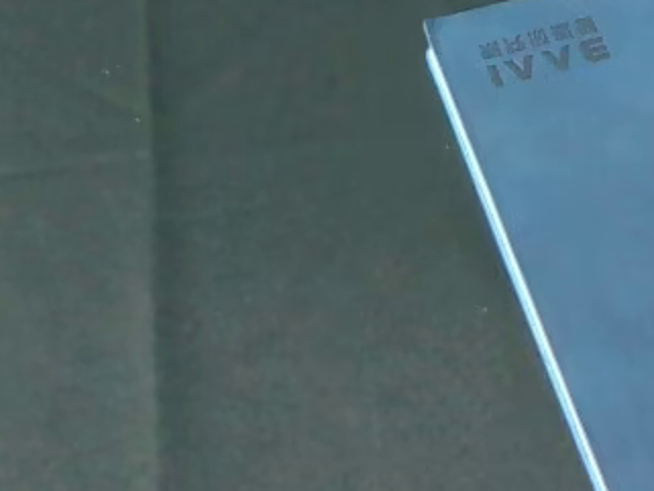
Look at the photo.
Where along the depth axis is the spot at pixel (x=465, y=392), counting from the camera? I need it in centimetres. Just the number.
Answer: 38.0
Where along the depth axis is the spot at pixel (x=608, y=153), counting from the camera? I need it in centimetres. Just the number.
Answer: 40.4
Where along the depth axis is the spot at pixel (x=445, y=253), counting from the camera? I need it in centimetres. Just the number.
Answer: 40.7
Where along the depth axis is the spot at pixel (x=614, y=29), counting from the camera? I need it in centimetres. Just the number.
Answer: 42.8
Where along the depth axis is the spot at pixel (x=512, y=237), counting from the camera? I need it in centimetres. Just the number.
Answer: 39.3
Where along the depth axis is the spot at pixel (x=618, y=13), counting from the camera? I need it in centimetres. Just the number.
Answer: 43.1
